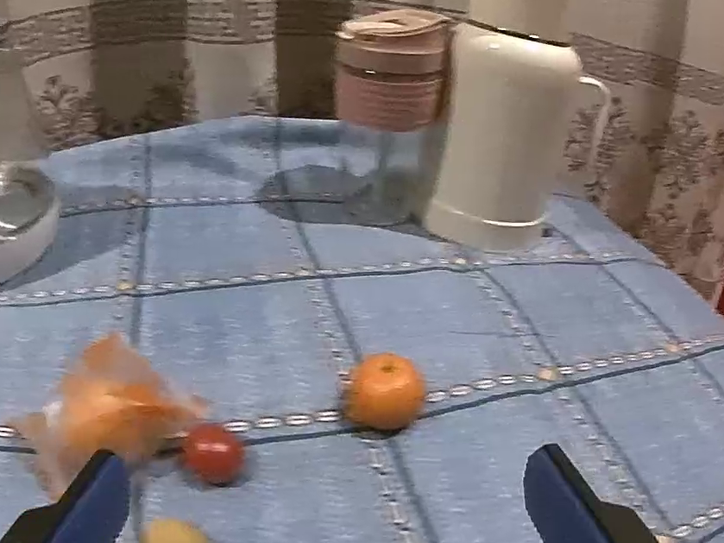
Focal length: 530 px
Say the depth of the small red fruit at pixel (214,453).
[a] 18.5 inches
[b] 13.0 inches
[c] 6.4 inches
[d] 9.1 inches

[d]

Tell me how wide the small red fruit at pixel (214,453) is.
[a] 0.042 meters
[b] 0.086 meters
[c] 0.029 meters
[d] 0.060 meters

[c]

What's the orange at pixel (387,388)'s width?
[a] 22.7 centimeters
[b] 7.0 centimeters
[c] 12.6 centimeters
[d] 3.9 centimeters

[d]

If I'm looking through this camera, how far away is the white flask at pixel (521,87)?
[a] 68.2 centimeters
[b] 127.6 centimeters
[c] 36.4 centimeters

[c]

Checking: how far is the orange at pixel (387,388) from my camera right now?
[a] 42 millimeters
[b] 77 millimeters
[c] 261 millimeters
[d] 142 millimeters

[c]

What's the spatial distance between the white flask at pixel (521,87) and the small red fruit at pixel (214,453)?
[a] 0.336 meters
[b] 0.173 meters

[a]

